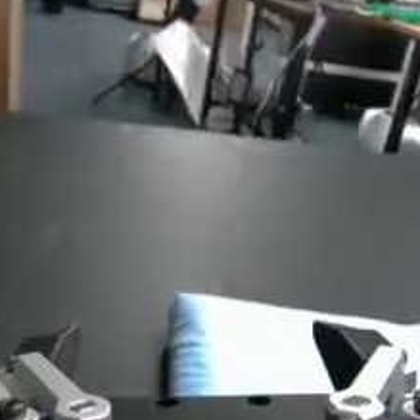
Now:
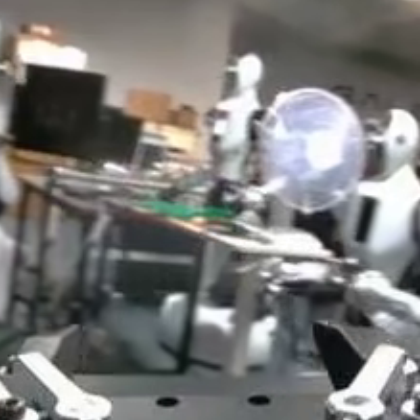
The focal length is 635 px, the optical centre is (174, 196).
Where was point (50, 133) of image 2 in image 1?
out of view
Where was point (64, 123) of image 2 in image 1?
out of view
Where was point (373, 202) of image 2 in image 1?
out of view
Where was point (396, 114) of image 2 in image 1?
out of view
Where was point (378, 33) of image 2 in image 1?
out of view
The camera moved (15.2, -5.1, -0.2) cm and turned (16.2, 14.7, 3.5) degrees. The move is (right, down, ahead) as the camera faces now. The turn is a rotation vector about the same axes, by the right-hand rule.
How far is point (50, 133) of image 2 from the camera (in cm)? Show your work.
Match in image 1: out of view, so can't triangulate
Depth ≈ 222.4 cm
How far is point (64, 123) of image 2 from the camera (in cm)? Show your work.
Match in image 1: out of view, so can't triangulate
Depth ≈ 221.7 cm
